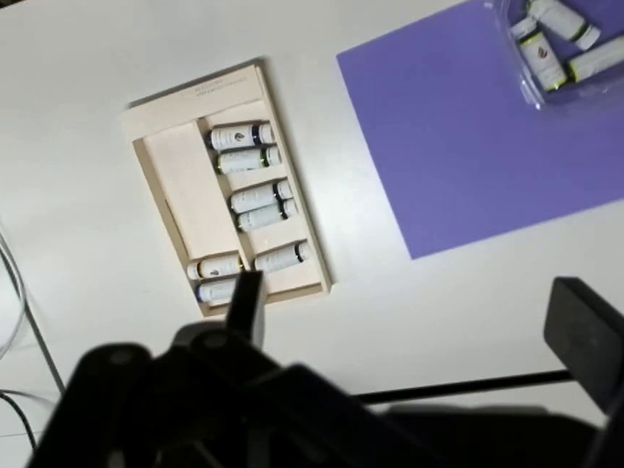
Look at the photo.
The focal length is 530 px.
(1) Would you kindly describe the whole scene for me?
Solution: A white surface holds a shallow wooden tray with several small bottles in it. To the right is a purple sheet with a clear plastic container holding more small bottles. Dark gripper parts show along the bottom, and some cables are at the left edge.
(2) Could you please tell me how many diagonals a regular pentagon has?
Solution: A regular pentagon has five diagonals.
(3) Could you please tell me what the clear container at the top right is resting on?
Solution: The clear container is resting on a purple sheet.
(4) Roughly how far is the white table at (336, 152) from the purple sheet at (494, 137) in the actual scene in millimeters? Roughly is fine.
Solution: Estimated: 178 mm.
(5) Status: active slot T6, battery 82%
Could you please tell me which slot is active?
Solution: Slot T6.
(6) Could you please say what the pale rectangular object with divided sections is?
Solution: It is a shallow wooden tray with compartments.
(7) What's the distance to the purple sheet at (494, 137) from the camera position in millimeters? Roughly is fine.
Solution: I'd say 587 mm.
